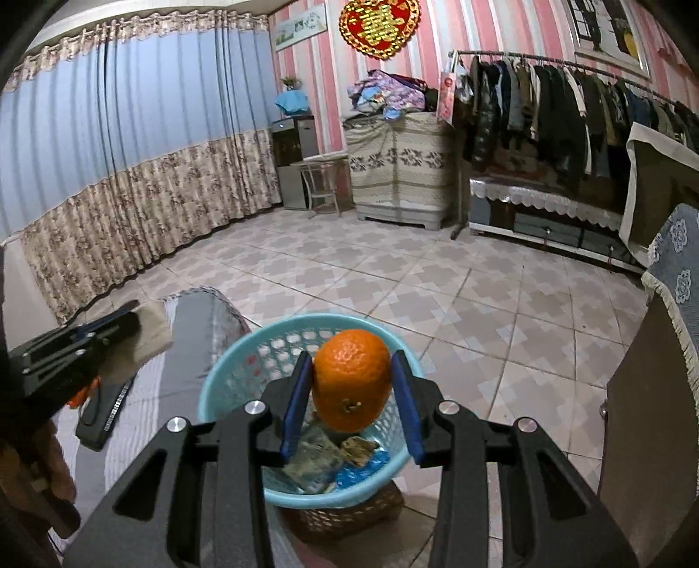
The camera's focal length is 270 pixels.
Which object, the basket @ 244,372 or the orange @ 351,380, has more distance to the camera? the basket
Depth-wise, the surface at 515,86 or the surface at 136,219: which comes first? the surface at 515,86
The surface at 261,147 further away than the surface at 357,225? yes
What is the depth value of the surface at 522,154? I need it in m. 1.5 m
What's the distance from my viewpoint to the surface at 163,129? I need it in m. 1.7 m
